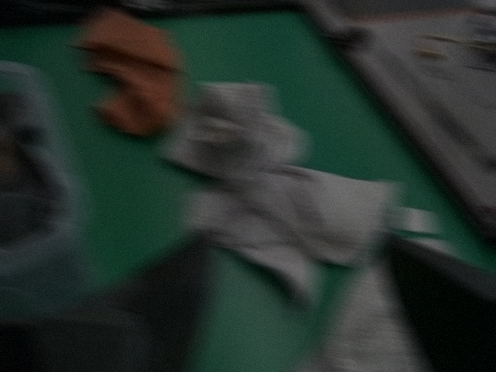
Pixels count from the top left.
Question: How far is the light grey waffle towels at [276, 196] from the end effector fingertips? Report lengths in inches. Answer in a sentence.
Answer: The fingertips are 10.6 inches from the light grey waffle towels at [276, 196].

